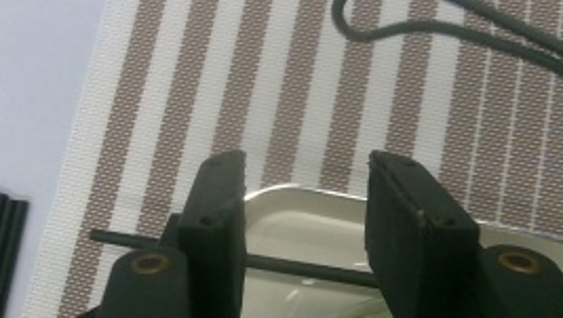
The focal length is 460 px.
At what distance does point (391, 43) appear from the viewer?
0.189 meters

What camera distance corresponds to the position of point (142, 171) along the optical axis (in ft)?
0.604

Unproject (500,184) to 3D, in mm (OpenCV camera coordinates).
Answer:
(84, 10, 179)

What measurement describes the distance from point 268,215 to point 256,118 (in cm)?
3.9

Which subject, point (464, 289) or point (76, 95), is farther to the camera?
point (76, 95)

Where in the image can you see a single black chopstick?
[136, 241]

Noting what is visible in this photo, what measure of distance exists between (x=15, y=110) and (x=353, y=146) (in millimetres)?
142

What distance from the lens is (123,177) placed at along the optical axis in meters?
0.184

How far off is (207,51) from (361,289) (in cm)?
11.4

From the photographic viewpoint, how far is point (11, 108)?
7.46 inches

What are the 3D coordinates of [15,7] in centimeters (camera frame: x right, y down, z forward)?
(-11.7, -6.7, 19.6)

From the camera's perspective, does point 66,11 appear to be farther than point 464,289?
Yes

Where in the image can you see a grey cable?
[473, 20]

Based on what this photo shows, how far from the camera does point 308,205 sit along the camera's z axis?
179mm

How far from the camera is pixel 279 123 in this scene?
0.608 feet

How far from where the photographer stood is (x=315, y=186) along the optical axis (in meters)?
0.182

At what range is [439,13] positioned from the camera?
19.0 centimetres

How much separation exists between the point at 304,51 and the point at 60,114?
106 mm
